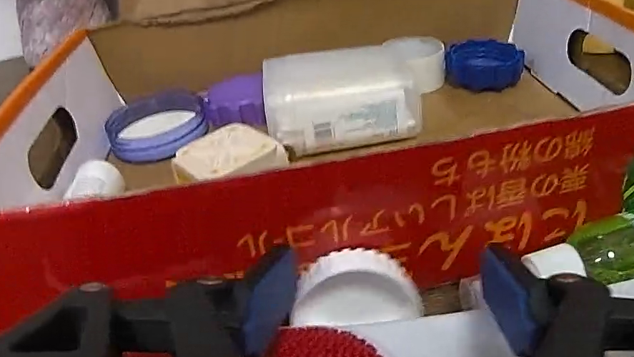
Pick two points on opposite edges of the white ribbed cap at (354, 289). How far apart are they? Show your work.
True span ≈ 2.4 cm
Edges: (351, 248), (357, 324)
Span in pixels = √((357 - 351)² + (324 - 248)²) = 76 px
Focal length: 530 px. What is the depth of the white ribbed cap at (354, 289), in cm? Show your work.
Depth = focal length × true span / span in pixels = 530 × 2.4 / 76 = 16.7 cm
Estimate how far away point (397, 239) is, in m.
0.174
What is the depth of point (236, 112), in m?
0.323
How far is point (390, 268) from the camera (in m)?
0.163
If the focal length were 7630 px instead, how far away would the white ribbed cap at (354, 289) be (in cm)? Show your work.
Depth = focal length × true span / span in pixels = 7630 × 2.4 / 76 = 240.9 cm
